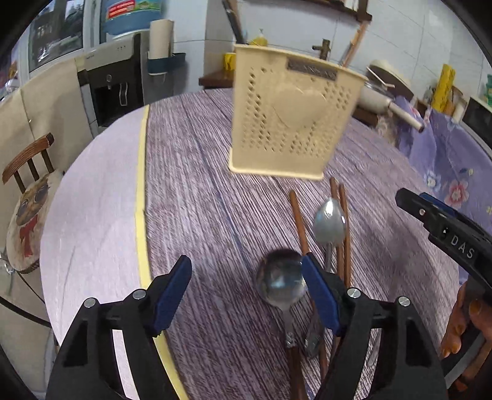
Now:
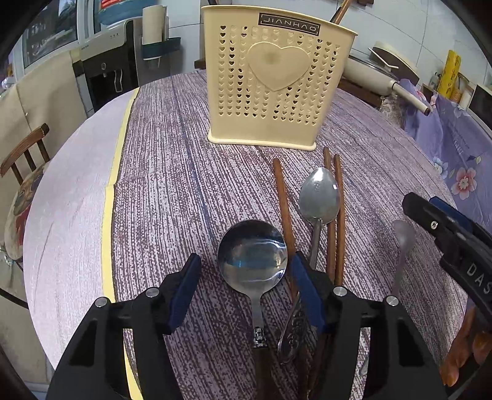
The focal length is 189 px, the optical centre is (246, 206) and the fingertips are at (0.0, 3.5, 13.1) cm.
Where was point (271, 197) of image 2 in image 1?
[290, 225]
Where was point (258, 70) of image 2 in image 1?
[280, 111]
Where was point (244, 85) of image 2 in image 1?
[267, 123]
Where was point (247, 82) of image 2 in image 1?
[270, 121]
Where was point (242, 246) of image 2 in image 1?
[272, 269]
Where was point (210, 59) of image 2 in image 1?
[239, 98]
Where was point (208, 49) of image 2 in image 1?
[238, 88]
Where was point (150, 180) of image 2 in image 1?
[180, 208]
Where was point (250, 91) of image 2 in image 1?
[272, 128]
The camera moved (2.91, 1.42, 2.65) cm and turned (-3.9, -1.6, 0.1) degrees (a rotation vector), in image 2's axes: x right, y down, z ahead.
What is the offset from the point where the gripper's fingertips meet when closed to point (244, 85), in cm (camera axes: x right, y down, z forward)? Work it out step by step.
In image 1: (267, 123)
Lens distortion: too large to triangulate
Depth by eye ≈ 15.1 cm
Right of the camera ≈ -0.2 cm
Down from the camera ≈ -11.4 cm
From the fingertips = (right, down, depth) − fingertips = (-0.2, -11.4, 15.1) − (0.0, 3.5, 13.1) = (-0.2, -14.9, 2.0) cm
Between the fingers? no
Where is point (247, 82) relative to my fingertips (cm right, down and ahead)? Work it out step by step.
In image 1: (270, 121)
Lens distortion: too large to triangulate
Depth by eye ≈ 14.9 cm
Right of the camera ≈ 0.1 cm
Down from the camera ≈ -11.5 cm
From the fingertips = (right, down, depth) − fingertips = (0.1, -11.5, 14.9) − (0.0, 3.5, 13.1) = (0.1, -15.0, 1.8) cm
Between the fingers? no
